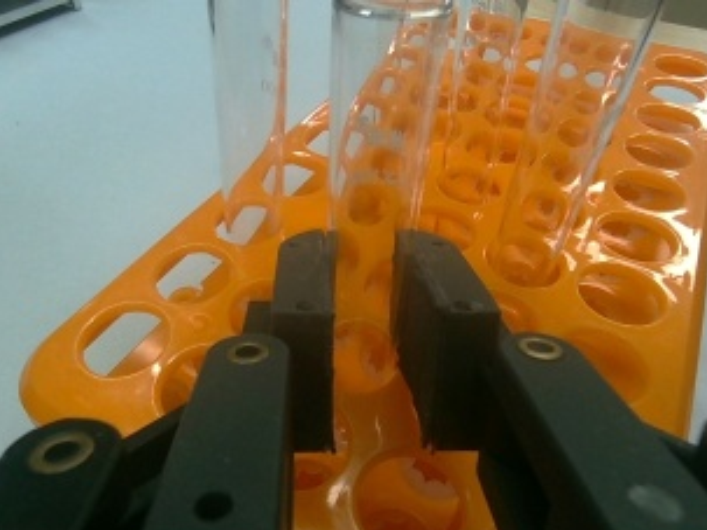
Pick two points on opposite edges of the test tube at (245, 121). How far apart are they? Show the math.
Physical span ≈ 1.4 cm
Edges: (218, 121), (283, 121)
Apparent span = 283 - 218 = 65 px
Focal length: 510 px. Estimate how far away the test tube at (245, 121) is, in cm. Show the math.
Distance from the camera = focal length * physical span / apparent span = 510 * 1.4 / 65 = 11.0 cm
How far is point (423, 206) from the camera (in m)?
0.139
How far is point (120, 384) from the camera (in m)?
0.101
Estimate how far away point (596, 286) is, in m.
0.121
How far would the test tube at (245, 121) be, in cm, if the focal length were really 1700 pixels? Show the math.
Distance from the camera = focal length * physical span / apparent span = 1700 * 1.4 / 65 = 36.6 cm
